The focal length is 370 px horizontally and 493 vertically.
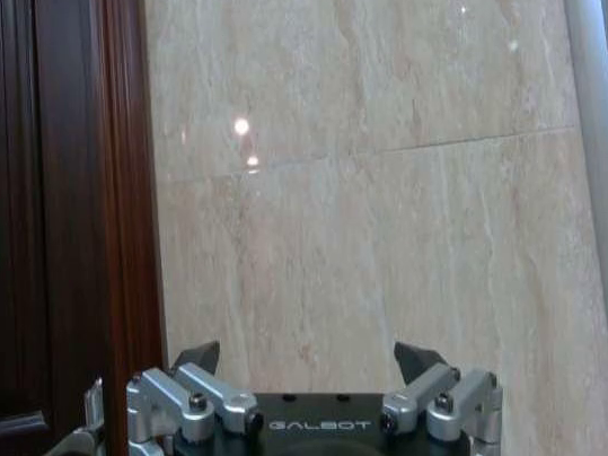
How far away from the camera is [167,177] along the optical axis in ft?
1.32

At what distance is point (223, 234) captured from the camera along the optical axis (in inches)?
15.80

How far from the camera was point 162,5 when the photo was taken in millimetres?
419

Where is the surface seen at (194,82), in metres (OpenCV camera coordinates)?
(-0.125, -0.124, 0.413)

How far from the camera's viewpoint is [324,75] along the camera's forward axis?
1.384 feet

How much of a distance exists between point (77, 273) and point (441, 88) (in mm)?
494

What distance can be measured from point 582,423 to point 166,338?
0.46m

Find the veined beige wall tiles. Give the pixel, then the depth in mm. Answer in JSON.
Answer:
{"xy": [376, 182], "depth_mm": 415}

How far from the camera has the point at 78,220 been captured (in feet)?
1.58

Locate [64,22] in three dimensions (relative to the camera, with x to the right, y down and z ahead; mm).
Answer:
(-335, -217, 499)

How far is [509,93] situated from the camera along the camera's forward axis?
43.2cm

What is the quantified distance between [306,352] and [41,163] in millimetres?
409

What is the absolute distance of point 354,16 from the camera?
0.43 metres

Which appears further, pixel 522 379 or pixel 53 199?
pixel 53 199

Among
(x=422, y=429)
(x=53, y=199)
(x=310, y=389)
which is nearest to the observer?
(x=422, y=429)

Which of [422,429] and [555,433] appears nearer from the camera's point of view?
[422,429]

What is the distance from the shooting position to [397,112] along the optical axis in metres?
0.42

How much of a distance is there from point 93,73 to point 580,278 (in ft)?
1.87
